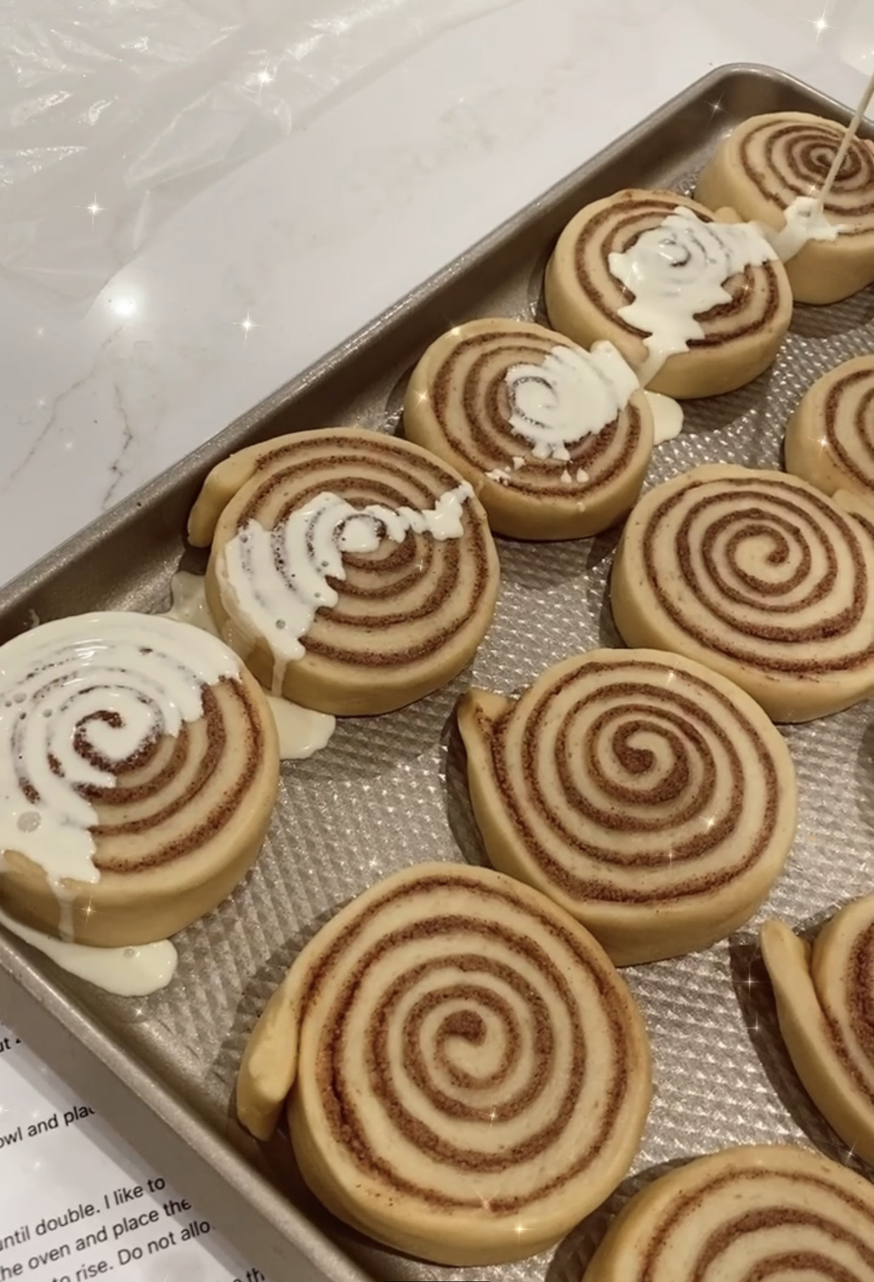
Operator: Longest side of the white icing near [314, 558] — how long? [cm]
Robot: 7.3 centimetres.
